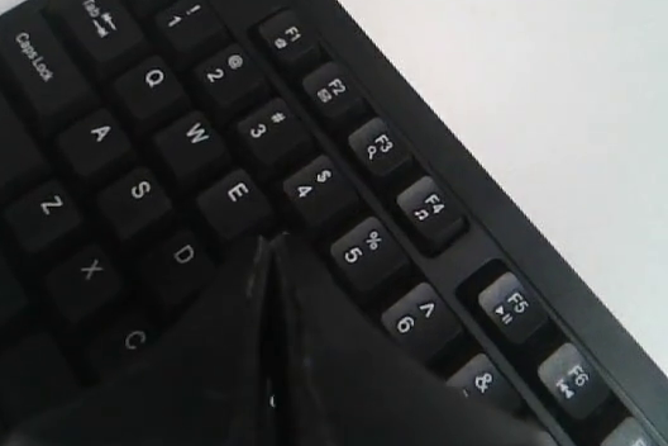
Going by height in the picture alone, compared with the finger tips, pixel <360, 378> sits lower.
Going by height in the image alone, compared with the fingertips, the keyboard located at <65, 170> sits higher.
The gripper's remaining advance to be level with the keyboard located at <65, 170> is 4 centimeters.
